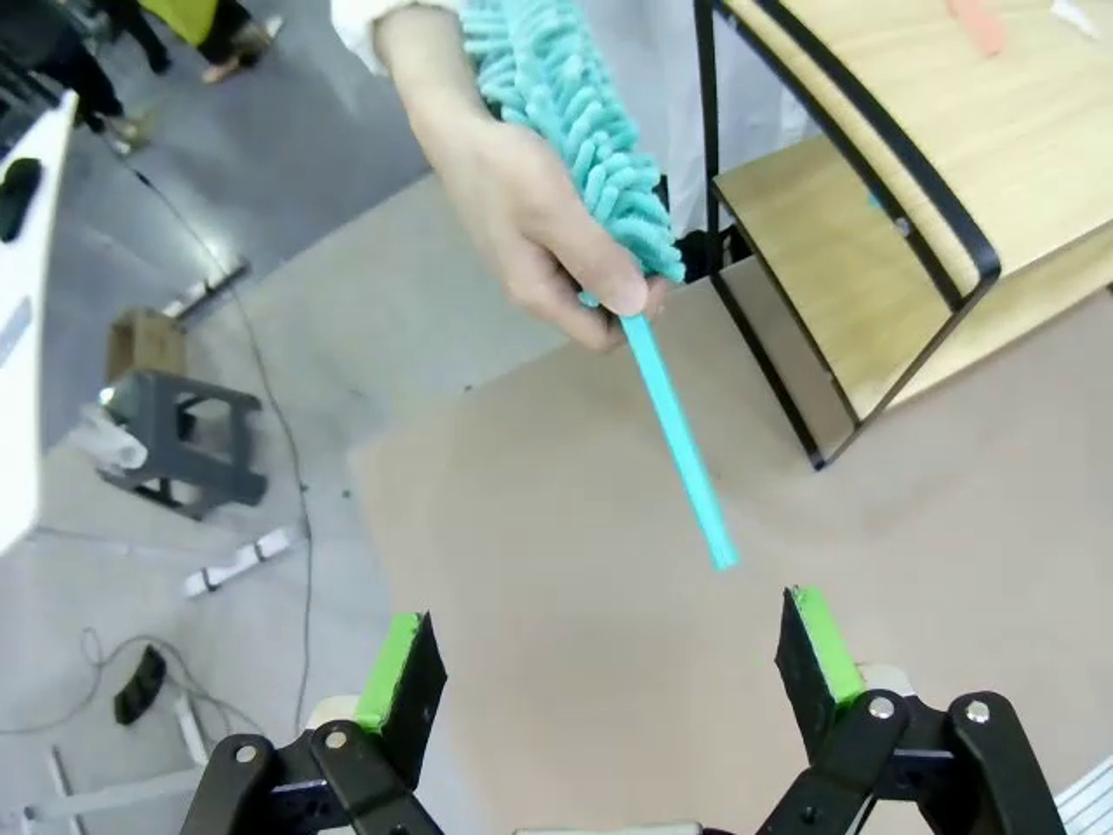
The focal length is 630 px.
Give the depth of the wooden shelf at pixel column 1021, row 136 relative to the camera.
0.192 metres

